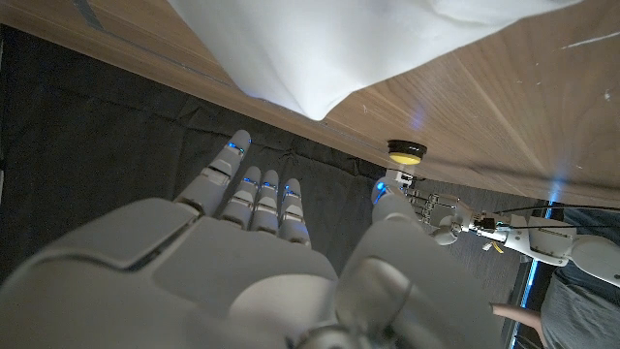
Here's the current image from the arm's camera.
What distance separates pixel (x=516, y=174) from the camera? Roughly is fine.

51 centimeters from the camera.

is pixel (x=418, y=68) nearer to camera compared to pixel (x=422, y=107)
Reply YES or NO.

YES.

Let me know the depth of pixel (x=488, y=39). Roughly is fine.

About 15 centimeters from the camera.

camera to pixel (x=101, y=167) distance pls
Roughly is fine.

Close to 63 centimeters.

